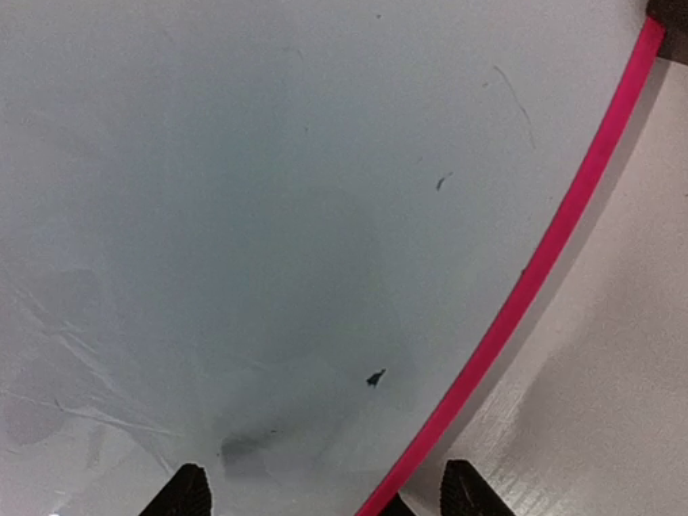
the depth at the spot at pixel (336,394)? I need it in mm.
About 108 mm.
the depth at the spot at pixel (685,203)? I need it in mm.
About 93 mm.
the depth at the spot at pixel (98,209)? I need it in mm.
About 86 mm.
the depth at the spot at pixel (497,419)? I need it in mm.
About 121 mm.
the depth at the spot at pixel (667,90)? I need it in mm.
About 95 mm.
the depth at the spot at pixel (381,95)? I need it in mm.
About 90 mm.
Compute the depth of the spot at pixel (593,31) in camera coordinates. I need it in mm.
About 91 mm.
